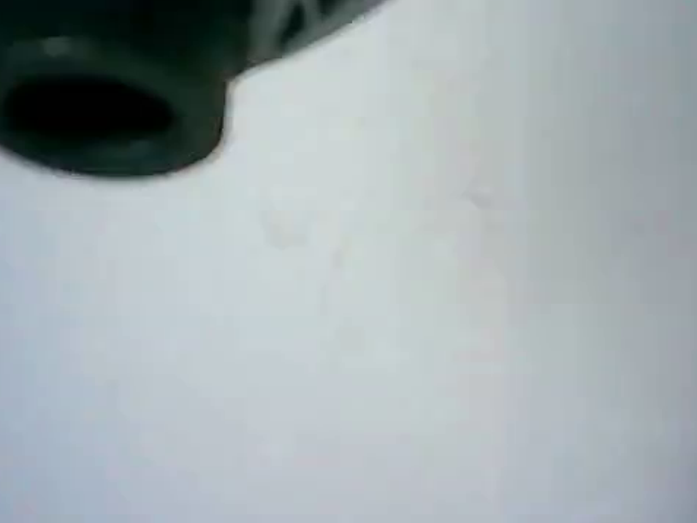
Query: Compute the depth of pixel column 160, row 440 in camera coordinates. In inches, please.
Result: 10.3 in.
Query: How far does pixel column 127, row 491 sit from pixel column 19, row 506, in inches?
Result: 1.5 in.
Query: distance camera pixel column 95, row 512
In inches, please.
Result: 9.8 in.
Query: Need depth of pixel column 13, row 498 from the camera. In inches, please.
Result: 9.7 in.
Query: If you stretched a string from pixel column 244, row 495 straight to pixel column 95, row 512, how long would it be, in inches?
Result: 2.1 in.
